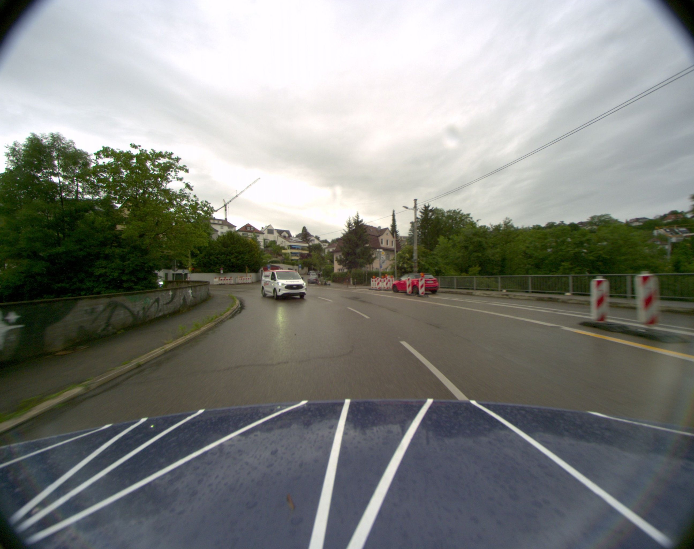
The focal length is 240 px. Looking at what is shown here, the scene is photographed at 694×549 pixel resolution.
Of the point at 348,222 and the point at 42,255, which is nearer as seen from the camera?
the point at 42,255

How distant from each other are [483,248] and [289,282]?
33.6m

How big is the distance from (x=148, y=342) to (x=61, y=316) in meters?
1.62

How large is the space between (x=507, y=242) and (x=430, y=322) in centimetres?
3848

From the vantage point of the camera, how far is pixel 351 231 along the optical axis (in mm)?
43967

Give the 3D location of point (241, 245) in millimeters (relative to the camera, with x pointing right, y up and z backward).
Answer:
(-19262, 5742, -43979)

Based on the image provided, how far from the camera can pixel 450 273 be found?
3172 centimetres

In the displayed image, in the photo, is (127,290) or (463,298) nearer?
(463,298)

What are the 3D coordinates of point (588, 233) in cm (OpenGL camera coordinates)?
(2915, 536, -2956)

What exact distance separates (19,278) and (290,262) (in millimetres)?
61293

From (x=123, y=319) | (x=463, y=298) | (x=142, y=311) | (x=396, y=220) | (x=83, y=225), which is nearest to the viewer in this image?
(x=123, y=319)

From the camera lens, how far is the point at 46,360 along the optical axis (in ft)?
14.7

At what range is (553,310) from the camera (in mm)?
9013

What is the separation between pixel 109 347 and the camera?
5.55 meters

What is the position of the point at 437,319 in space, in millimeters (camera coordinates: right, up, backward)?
(3052, -1438, -8313)

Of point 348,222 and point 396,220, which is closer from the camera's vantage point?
point 348,222

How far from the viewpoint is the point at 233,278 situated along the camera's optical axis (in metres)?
40.0

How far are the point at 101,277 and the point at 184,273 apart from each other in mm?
18760

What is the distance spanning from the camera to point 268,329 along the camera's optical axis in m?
7.65

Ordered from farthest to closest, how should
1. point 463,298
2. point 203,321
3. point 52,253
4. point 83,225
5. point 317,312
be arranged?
point 83,225, point 52,253, point 463,298, point 317,312, point 203,321

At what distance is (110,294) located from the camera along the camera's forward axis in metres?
20.8

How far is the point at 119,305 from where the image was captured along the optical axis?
6.28m

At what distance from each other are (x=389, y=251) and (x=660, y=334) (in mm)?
47004
